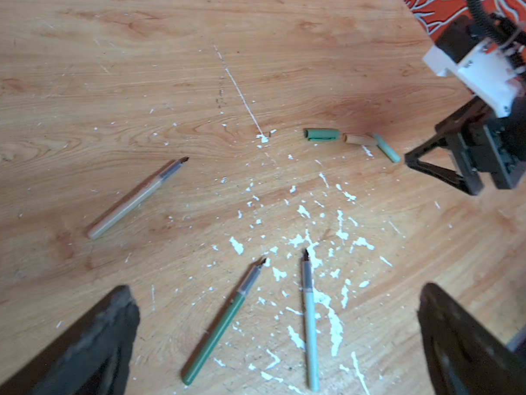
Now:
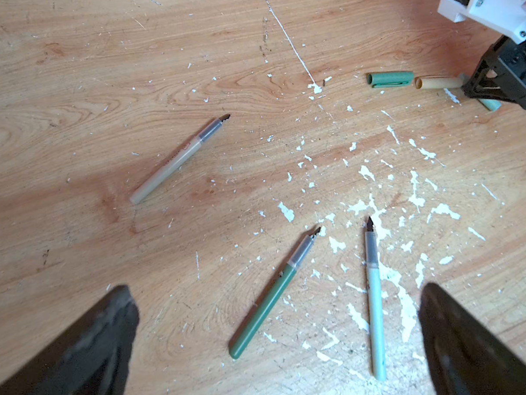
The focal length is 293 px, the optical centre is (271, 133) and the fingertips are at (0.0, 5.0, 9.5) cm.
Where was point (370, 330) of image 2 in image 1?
[306, 348]
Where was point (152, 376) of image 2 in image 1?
out of view
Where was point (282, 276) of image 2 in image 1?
[233, 303]
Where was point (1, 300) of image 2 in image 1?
out of view
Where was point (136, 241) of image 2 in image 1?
[91, 276]
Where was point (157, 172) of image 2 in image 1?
[116, 209]
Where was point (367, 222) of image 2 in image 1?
[304, 254]
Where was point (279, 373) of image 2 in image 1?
out of view
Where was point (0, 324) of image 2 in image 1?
out of view
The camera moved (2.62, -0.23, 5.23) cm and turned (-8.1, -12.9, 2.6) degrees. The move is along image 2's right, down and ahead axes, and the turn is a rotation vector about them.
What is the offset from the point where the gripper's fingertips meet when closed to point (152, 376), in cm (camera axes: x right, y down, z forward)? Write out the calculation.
In image 1: out of view, so can't triangulate
Depth by eye ≈ 22.8 cm
Right of the camera ≈ -9.3 cm
Down from the camera ≈ 17.7 cm
From the fingertips = (right, down, depth) - fingertips = (-9.3, 17.7, 22.8) - (0.0, 5.0, 9.5) = (-9.3, 12.7, 13.3) cm
If I closed now, would that point be between the fingertips? no
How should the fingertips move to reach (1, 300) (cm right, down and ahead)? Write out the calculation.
In image 1: out of view, so can't triangulate
Depth by eye ≈ 23.3 cm
Right of the camera ≈ -21.6 cm
Down from the camera ≈ 12.5 cm
From the fingertips = (right, down, depth) - fingertips = (-21.6, 12.5, 23.3) - (0.0, 5.0, 9.5) = (-21.6, 7.5, 13.8) cm
If I closed now, would that point be between the fingertips? no
